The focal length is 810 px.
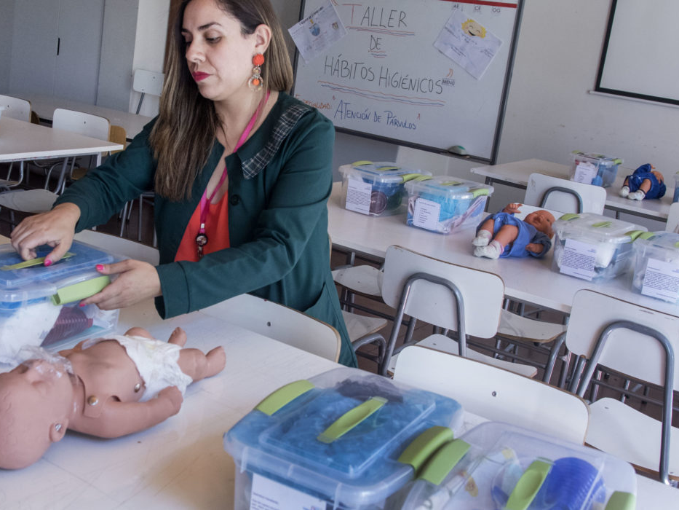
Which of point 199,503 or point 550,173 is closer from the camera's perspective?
point 199,503

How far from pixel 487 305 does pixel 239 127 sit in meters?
1.00

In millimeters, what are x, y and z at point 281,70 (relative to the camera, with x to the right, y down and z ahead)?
(-130, -410, 1786)

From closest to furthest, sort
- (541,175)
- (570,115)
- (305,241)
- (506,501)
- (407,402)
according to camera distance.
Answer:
(506,501) < (407,402) < (305,241) < (541,175) < (570,115)

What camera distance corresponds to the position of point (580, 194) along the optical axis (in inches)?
165

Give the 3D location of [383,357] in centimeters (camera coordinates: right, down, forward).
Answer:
(14, 34, 273)

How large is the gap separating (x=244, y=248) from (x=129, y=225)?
424 centimetres

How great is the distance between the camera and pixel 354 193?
326 cm

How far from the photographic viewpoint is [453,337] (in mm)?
3309

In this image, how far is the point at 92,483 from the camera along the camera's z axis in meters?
1.03

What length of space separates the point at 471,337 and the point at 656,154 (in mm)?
2118

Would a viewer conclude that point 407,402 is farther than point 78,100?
No

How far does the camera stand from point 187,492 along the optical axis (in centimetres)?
105

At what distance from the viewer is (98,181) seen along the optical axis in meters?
1.84

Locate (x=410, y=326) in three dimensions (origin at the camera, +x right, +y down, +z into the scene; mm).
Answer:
(243, 248, 2855)

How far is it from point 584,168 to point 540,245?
1745 mm

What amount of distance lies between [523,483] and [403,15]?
5490 mm

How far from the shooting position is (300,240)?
1638mm

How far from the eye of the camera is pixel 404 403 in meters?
1.05

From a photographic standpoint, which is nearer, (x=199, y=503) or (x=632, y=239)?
(x=199, y=503)

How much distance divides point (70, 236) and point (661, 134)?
466 cm

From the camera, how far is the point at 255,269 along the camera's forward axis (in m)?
1.56

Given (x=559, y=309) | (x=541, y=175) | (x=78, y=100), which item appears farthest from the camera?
(x=78, y=100)
